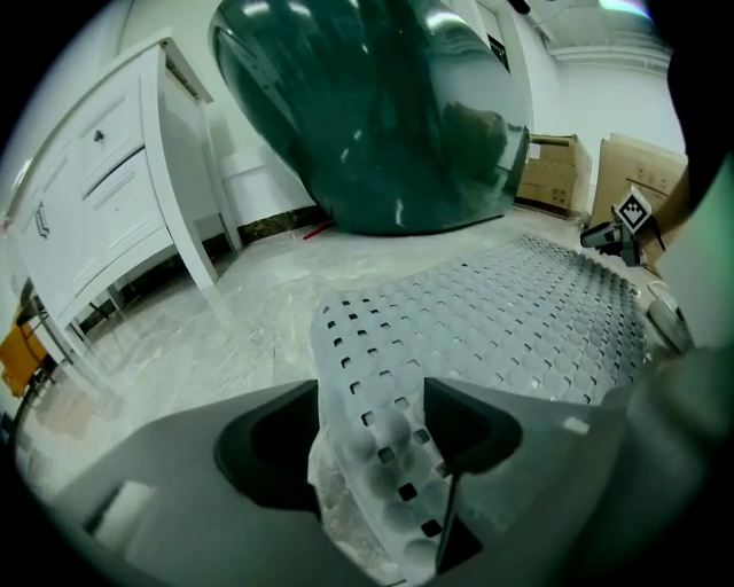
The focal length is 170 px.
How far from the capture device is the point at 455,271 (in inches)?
10.66

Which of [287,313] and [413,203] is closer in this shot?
[287,313]

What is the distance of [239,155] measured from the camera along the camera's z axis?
1.695ft

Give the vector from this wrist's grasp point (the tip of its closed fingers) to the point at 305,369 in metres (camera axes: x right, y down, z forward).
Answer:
(-0.072, 0.023, 0.052)

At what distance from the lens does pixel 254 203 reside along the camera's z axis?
0.647 meters

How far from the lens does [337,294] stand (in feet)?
0.839

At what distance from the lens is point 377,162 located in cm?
31.6

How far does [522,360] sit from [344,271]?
0.298m

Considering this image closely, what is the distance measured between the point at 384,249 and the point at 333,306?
21.8cm

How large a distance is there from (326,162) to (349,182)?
72mm

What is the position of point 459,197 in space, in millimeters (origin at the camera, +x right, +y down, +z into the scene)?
(232, -250, 383)

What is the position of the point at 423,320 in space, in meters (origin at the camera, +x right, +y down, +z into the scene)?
(0.062, 0.030, 0.192)

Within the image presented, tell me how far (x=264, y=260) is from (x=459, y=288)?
49.4cm

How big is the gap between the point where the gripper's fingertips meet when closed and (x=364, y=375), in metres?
0.043

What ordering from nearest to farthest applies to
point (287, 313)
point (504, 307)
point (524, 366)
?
point (524, 366)
point (504, 307)
point (287, 313)

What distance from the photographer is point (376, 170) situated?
330mm

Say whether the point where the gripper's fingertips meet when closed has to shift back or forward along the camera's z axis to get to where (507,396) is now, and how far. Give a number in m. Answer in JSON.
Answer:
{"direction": "back", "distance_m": 0.058}

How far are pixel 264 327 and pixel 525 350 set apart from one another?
0.318 meters

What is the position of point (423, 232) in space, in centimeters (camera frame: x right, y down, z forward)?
(15.2, -17.4, 45.5)

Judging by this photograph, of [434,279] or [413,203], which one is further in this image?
[413,203]

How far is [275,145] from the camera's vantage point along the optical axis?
0.315 m

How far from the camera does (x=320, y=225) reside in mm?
740

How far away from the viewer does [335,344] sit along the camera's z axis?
18.0 centimetres

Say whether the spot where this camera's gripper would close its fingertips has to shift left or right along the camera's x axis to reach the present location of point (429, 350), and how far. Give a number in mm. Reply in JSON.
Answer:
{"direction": "right", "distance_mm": 50}

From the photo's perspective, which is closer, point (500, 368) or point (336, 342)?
point (500, 368)

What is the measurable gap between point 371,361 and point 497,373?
0.386 feet

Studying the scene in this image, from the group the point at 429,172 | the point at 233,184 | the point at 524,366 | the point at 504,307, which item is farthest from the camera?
the point at 233,184
